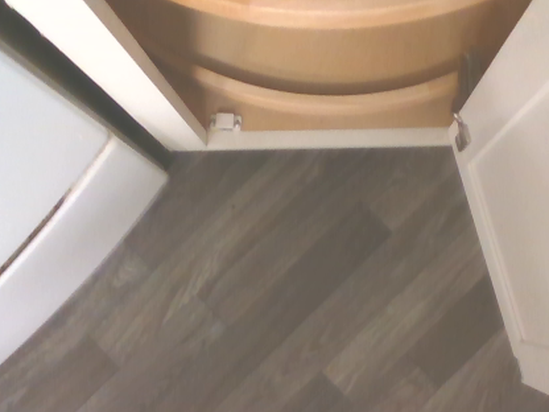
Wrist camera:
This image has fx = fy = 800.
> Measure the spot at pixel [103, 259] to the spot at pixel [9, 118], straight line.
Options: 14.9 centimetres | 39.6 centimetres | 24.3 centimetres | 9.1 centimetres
39.6 centimetres
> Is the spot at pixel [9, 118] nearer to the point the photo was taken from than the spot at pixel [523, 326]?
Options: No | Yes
Yes
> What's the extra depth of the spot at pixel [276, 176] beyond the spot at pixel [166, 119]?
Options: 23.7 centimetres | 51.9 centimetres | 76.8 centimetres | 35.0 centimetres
23.7 centimetres
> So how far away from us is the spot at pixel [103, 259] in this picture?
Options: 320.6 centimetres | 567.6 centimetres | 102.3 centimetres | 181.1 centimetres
102.3 centimetres
